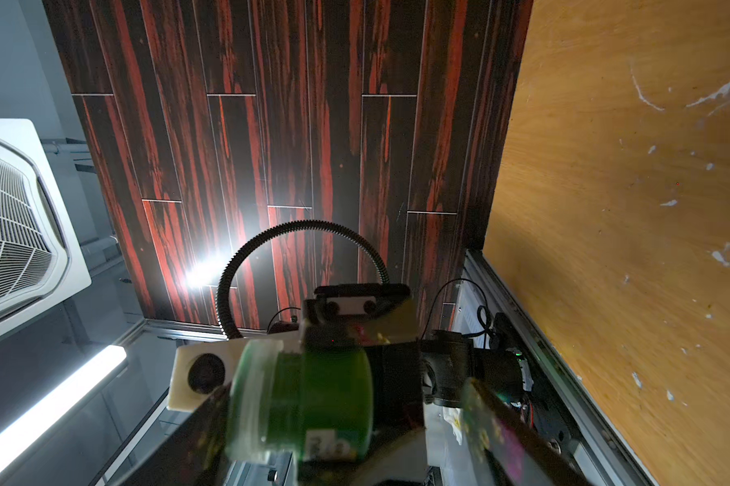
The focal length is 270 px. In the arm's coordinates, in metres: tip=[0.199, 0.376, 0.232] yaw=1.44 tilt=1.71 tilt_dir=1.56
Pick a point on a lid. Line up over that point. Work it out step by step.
Lid: at (251, 395)
Spot straight below the gripper: right of the image
Error right in the image ≈ -0.014 m
Error up in the image ≈ -0.019 m
Image right, in the arm's axes = (cos(yaw), sin(yaw)) = (cos(1.44), sin(1.44)) = (0.130, 0.991)
Image up, in the arm's axes = (-sin(yaw), cos(yaw)) = (-0.991, 0.130)
Move = error right * image right + error up * image up = -0.014 * (0.130, 0.991) + (-0.019) * (-0.991, 0.130) = (0.017, -0.016) m
Goal = tip + move = (0.199, 0.376) + (0.017, -0.016) = (0.216, 0.360) m
Length of the move = sqrt(0.017^2 + (-0.016)^2) = 0.023 m
Lined up to begin with (within 0.02 m)? 0.023 >= 0.02, so no
